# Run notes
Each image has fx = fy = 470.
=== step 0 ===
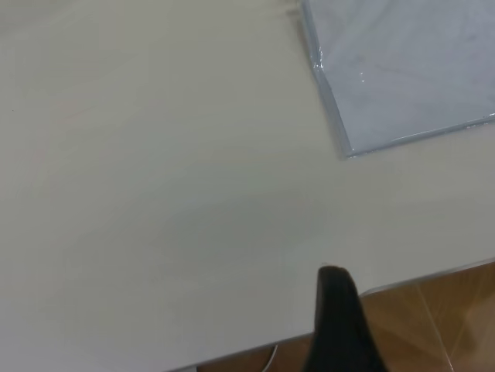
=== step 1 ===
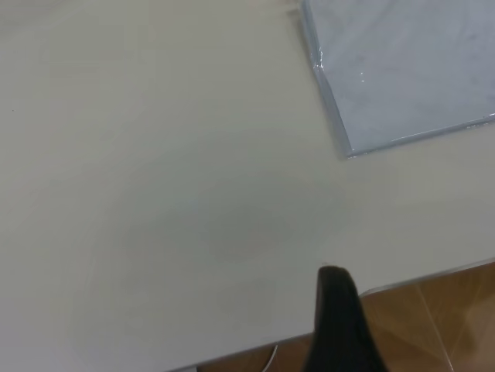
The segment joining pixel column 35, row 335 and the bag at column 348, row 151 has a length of 374 millimetres.
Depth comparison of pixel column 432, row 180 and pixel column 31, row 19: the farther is pixel column 31, row 19.
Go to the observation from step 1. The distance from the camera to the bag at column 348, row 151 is 532 millimetres.
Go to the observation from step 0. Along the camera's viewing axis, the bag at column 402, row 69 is 572 millimetres out.
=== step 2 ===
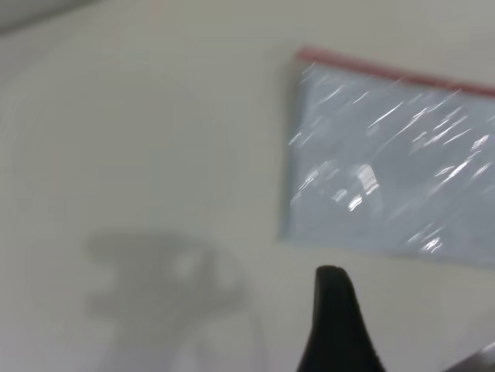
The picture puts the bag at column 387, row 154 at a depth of 601 millimetres.
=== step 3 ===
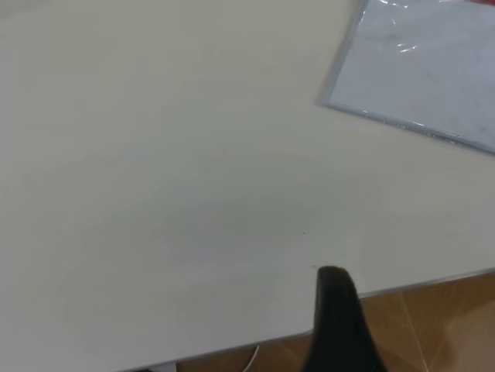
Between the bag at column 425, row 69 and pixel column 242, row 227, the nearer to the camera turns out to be pixel column 242, row 227.
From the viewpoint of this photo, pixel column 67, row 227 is 501 millimetres away.
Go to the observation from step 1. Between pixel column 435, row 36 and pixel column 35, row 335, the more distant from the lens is pixel column 435, row 36.
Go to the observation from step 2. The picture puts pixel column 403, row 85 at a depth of 620 millimetres.
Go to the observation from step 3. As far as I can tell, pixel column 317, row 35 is 606 millimetres from the camera.
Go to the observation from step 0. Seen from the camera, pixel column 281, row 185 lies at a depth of 518 millimetres.
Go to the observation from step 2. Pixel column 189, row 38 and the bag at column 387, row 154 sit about 284 millimetres from each other.
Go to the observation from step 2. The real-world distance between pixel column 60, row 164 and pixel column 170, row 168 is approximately 120 millimetres.
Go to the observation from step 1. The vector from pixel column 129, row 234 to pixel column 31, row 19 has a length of 353 millimetres.
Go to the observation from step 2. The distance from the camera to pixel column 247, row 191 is 565 millimetres.
